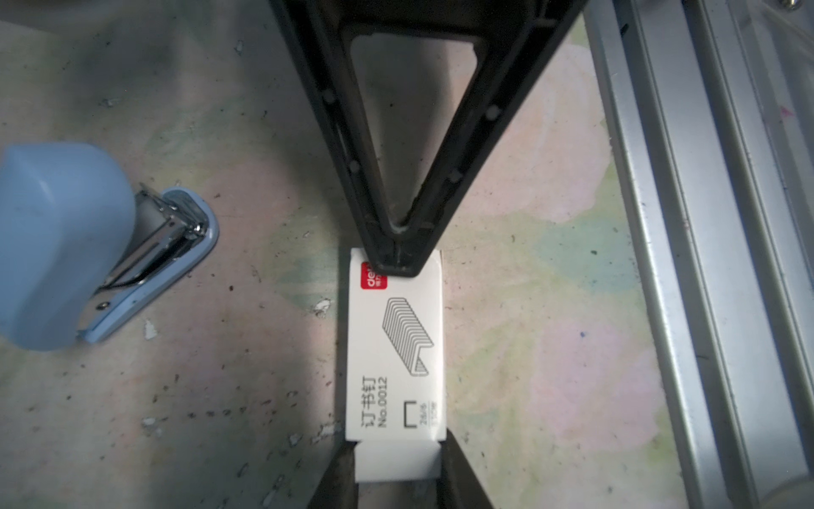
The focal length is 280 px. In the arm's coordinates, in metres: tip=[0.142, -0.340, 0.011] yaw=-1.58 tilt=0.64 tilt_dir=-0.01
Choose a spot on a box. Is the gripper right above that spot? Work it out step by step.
Box: at (394, 344)
Going straight down, the gripper lands at: (393, 443)
Gap right in the picture ≈ 0.001 m
Gap up in the picture ≈ 0.030 m
Picture right, in the arm's axes = (cos(yaw), sin(yaw)) = (cos(-1.58), sin(-1.58)) = (-0.009, -1.000)
Picture up, in the arm's axes = (-sin(yaw), cos(yaw)) = (1.000, -0.009)
Move = gap right * picture right + gap up * picture up = 0.001 * (-0.009, -1.000) + 0.030 * (1.000, -0.009) = (0.030, -0.001) m
Target = tip + move = (0.142, -0.340) + (0.030, -0.001) = (0.172, -0.341) m
Length of the move = sqrt(0.030^2 + (-0.001)^2) = 0.030 m
Lined up (within 0.02 m)? 0.030 >= 0.02, so no
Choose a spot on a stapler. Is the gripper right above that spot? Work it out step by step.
Stapler: at (66, 242)
Going straight down, the gripper lands at: (393, 443)
Gap right in the picture ≈ -0.080 m
Gap up in the picture ≈ 0.054 m
Picture right, in the arm's axes = (cos(yaw), sin(yaw)) = (cos(-1.58), sin(-1.58)) = (-0.009, -1.000)
Picture up, in the arm's axes = (-sin(yaw), cos(yaw)) = (1.000, -0.009)
Move = gap right * picture right + gap up * picture up = -0.080 * (-0.009, -1.000) + 0.054 * (1.000, -0.009) = (0.055, 0.080) m
Target = tip + move = (0.142, -0.340) + (0.055, 0.080) = (0.197, -0.260) m
Length of the move = sqrt(0.055^2 + 0.080^2) = 0.097 m
Lined up (within 0.02 m)? 0.097 >= 0.02, so no
